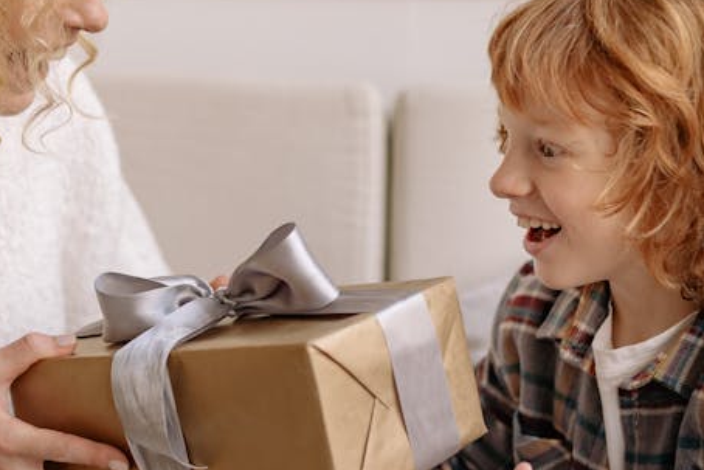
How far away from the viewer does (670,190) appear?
1.09m

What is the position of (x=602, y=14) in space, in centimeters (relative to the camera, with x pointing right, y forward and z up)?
(19, 108, 17)

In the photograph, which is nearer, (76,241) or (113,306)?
(113,306)

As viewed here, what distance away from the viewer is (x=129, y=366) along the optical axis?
94 cm

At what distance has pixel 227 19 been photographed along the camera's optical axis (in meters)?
1.95

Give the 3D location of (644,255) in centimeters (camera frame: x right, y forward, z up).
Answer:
(23, 112, -2)

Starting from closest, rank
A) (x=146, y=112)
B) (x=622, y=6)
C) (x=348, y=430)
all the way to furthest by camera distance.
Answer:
(x=348, y=430) < (x=622, y=6) < (x=146, y=112)

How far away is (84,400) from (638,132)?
47 centimetres

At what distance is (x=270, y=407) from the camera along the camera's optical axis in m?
0.89

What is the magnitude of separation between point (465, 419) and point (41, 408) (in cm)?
32

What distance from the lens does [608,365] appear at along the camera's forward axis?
3.87 ft

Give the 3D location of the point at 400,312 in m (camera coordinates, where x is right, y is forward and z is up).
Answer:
(0.03, 0.94, -0.05)

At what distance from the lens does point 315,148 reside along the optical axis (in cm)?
168

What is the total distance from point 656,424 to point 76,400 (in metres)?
0.47

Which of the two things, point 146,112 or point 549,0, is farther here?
point 146,112

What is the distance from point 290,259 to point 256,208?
75cm

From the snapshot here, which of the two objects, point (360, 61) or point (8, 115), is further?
point (360, 61)

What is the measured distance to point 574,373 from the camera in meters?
1.23

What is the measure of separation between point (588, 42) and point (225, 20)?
0.95m

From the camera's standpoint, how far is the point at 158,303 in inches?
38.9

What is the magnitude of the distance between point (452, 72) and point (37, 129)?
80 cm

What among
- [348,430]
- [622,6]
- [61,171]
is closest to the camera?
[348,430]

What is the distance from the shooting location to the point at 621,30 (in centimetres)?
108
